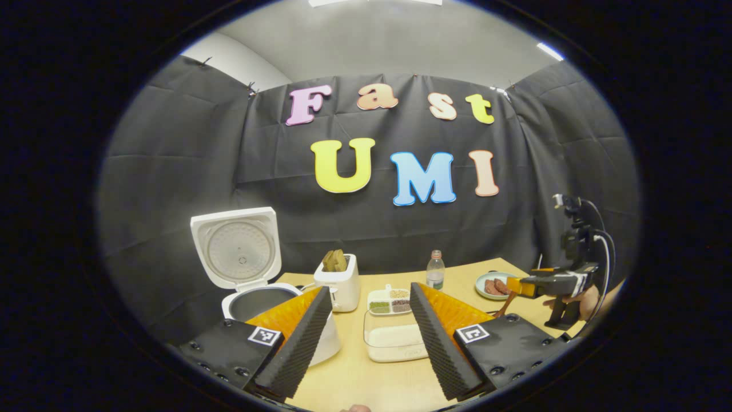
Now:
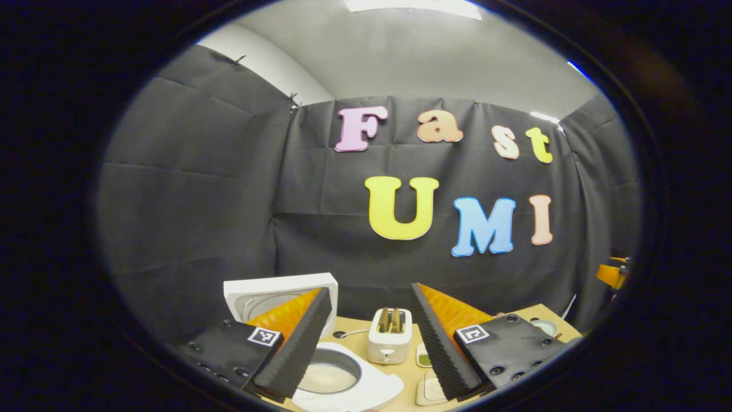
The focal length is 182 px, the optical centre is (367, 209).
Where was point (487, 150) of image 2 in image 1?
[423, 113]
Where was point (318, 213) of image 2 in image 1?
[274, 179]
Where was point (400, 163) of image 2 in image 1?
[341, 129]
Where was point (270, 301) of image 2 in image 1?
[226, 228]
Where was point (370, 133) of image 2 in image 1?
[316, 107]
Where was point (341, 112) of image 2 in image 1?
[291, 93]
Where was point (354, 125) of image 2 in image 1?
[302, 103]
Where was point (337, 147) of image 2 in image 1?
[288, 122]
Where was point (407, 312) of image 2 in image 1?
[352, 256]
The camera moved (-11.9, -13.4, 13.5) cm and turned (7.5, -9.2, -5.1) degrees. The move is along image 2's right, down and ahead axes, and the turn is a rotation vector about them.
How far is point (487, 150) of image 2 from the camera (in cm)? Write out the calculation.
Match in image 1: (423, 113)
Lens distortion: too large to triangulate
Estimated depth: about 79.8 cm
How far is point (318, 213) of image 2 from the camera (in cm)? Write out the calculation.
Match in image 1: (274, 179)
Lens distortion: too large to triangulate
Estimated depth: about 91.1 cm
